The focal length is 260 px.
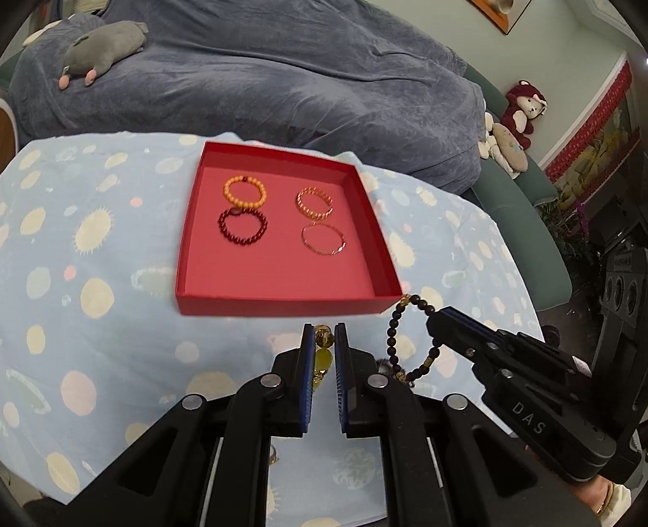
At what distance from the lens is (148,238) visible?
25.0 centimetres

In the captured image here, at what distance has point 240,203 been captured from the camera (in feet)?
1.06

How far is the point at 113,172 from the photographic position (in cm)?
26.9

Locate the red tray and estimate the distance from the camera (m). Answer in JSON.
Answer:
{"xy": [281, 304], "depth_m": 0.235}

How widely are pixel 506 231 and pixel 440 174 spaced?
1.327ft

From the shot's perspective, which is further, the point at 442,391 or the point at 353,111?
the point at 353,111

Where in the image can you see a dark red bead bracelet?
[242,226]

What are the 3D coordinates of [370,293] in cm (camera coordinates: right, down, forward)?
(6.0, 3.9, 33.1)

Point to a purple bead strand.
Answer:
[384,365]

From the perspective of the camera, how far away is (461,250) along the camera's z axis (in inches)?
18.81

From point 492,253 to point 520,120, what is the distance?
1896mm

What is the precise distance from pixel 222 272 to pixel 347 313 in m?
0.15

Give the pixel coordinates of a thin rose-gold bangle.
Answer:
(323, 239)

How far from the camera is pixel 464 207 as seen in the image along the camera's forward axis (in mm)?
612

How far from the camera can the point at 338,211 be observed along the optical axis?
394mm

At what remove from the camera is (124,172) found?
27.8 cm

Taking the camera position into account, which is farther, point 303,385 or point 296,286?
point 296,286

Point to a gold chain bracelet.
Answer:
[314, 200]

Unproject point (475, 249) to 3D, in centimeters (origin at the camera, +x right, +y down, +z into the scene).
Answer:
(34.7, -3.3, 51.9)

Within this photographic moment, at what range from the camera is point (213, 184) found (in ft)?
1.08

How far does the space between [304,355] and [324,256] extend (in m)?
0.25

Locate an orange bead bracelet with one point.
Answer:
[245,192]
